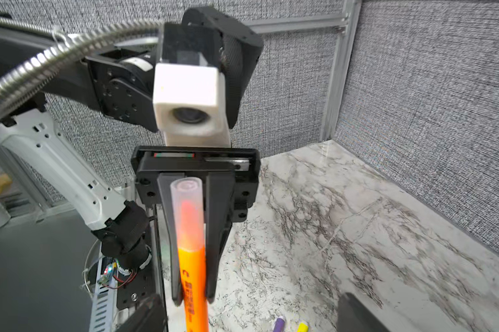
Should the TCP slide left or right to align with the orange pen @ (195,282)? Left
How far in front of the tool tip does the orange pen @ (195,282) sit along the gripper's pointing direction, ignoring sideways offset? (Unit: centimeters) 2.8 cm
